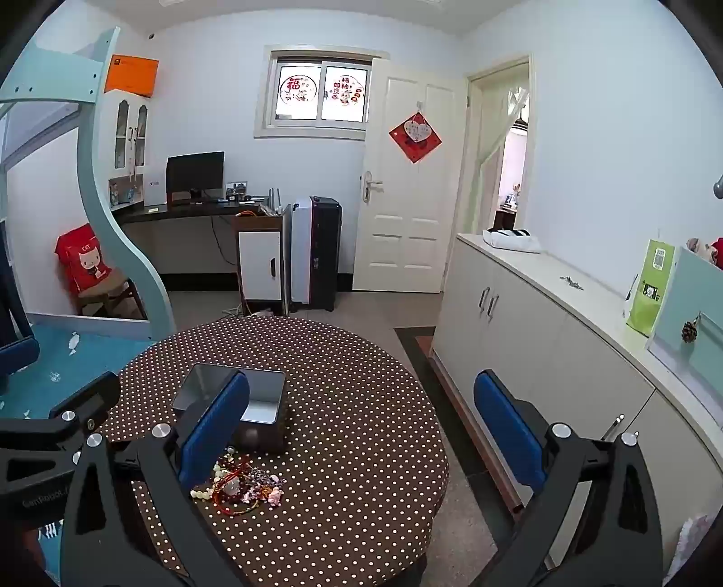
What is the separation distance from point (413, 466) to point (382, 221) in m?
2.073

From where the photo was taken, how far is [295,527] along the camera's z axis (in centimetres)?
22.2

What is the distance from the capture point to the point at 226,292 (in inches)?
87.56

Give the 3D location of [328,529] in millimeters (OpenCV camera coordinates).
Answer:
(-36, 255, 223)

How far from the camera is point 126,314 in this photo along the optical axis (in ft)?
5.103

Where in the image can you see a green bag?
(651, 289)

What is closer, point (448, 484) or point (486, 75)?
point (448, 484)

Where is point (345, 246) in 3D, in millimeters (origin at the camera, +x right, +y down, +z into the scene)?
(-131, -412, 2352)

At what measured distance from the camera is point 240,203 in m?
1.695

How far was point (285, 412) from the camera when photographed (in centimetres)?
35.5

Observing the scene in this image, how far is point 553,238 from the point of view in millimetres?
1205

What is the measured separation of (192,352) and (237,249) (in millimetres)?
1300

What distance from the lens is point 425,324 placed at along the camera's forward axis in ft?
6.719

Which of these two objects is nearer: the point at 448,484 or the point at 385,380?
the point at 385,380

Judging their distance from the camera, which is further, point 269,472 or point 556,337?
point 556,337

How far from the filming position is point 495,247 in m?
1.167

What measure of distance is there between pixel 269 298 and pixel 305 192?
0.917 meters

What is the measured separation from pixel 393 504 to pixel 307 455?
12.7 cm
